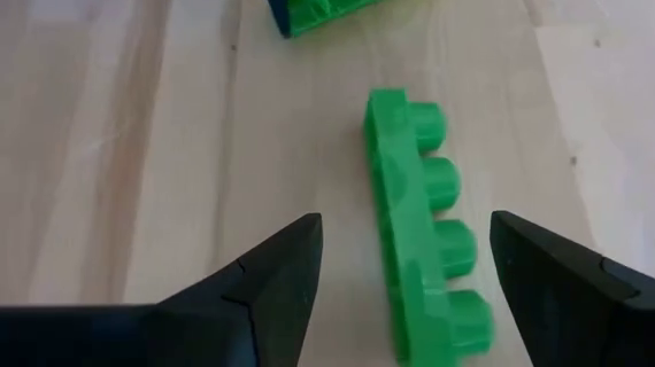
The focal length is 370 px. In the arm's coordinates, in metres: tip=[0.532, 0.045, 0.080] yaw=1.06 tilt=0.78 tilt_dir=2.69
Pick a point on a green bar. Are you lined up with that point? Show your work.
Green bar: pixel (420, 240)
Where the gripper would land, going straight down: (402, 251)
Error right in the image ≈ 0.007 m
Error up in the image ≈ 0.004 m
Image right, in the arm's axes = (cos(yaw), sin(yaw)) = (cos(1.06), sin(1.06)) = (0.489, 0.872)
Image up, in the arm's axes = (-sin(yaw), cos(yaw)) = (-0.872, 0.489)
Move = error right * image right + error up * image up = 0.007 * (0.489, 0.872) + 0.004 * (-0.872, 0.489) = (0.000, 0.008) m
Goal = tip + move = (0.532, 0.045) + (0.000, 0.008) = (0.532, 0.053) m
Length of the move = sqrt(0.000^2 + 0.008^2) = 0.008 m
Lined up (within 0.02 m)? 0.008 < 0.02, so yes
